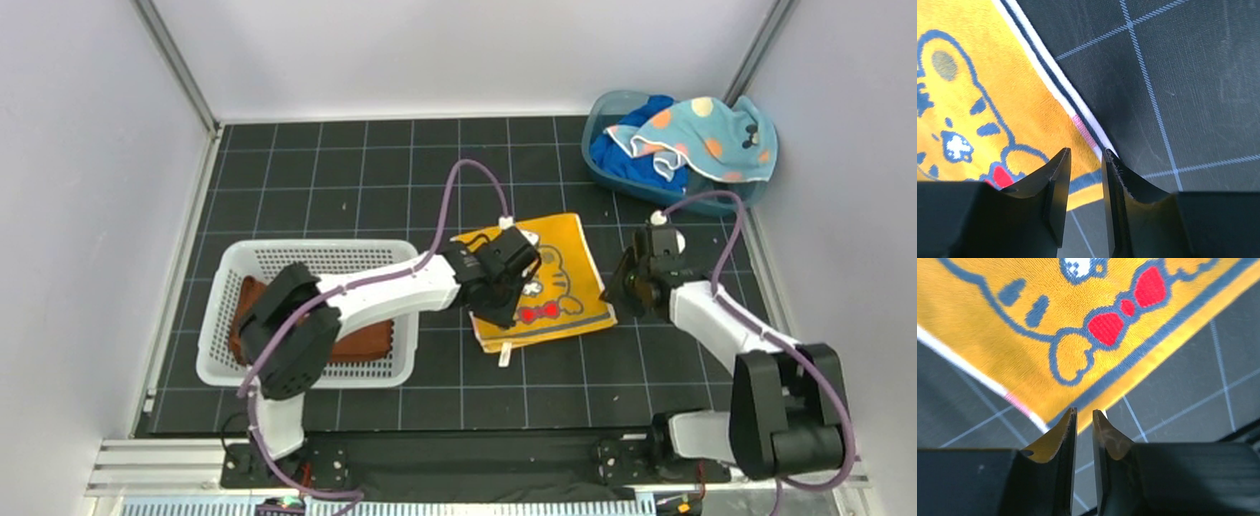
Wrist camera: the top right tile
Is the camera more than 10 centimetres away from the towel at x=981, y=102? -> yes
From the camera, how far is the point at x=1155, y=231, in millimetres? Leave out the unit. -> 44
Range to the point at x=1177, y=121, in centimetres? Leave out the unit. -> 14.5
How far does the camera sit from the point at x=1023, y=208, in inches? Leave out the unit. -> 1.8
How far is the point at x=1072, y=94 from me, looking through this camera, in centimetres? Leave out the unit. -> 15.9
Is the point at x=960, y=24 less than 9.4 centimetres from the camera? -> no
